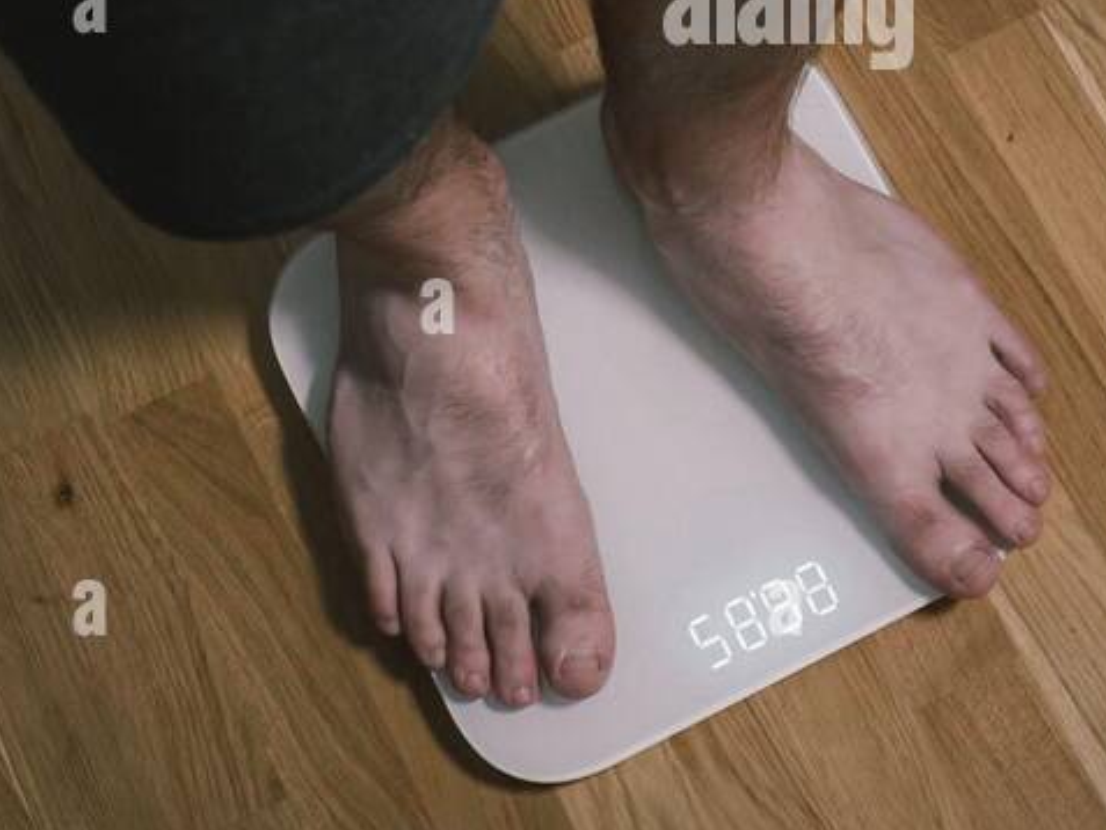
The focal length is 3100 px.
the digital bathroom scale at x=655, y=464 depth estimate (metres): 1.39
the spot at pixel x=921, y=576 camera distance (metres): 1.38
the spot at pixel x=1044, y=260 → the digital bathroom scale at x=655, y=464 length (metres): 0.20
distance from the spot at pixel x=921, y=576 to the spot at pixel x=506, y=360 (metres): 0.21
